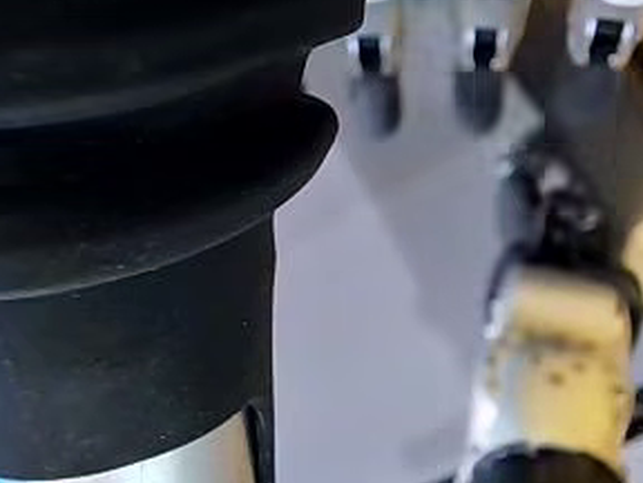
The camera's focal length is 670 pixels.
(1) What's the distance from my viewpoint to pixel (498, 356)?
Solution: 14.6in
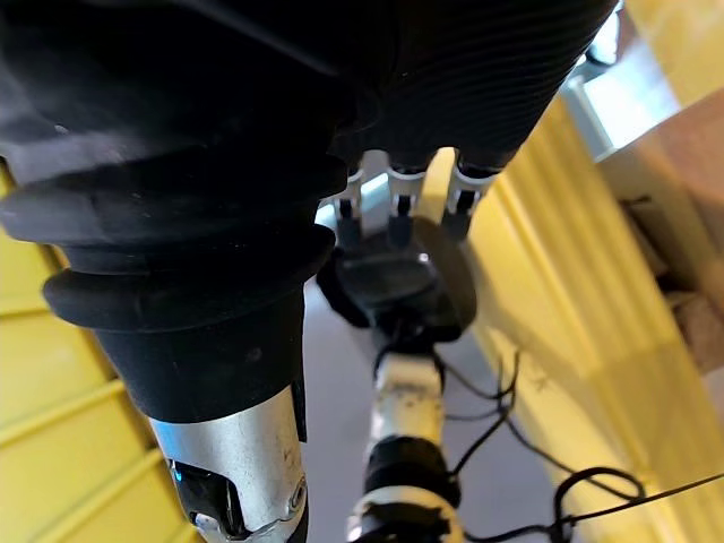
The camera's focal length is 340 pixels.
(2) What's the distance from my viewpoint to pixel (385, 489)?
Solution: 10.9in
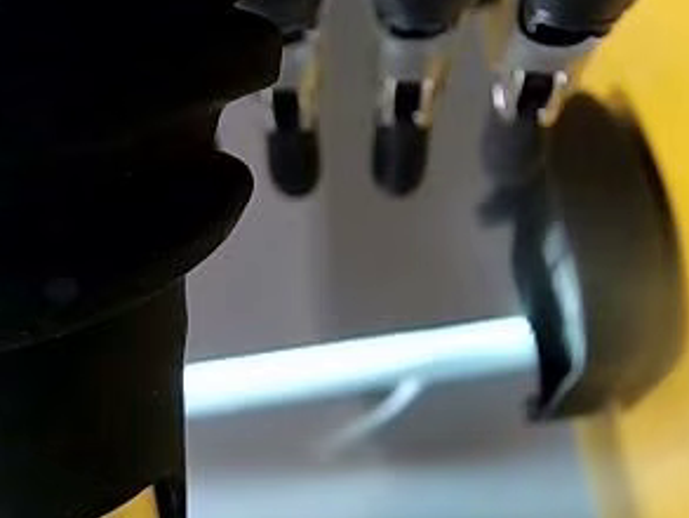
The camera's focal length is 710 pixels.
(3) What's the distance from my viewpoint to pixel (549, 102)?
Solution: 7.9in
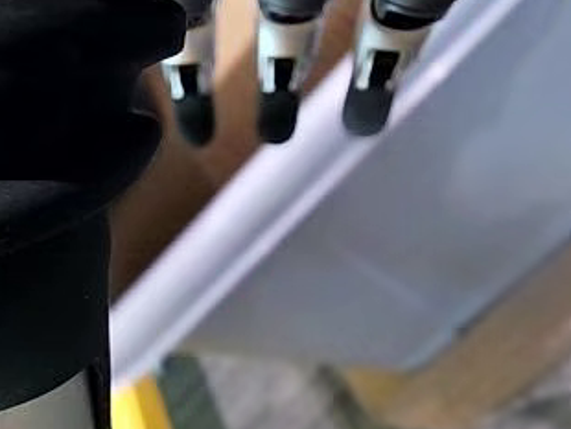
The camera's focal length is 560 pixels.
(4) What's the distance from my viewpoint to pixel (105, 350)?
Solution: 3.2in
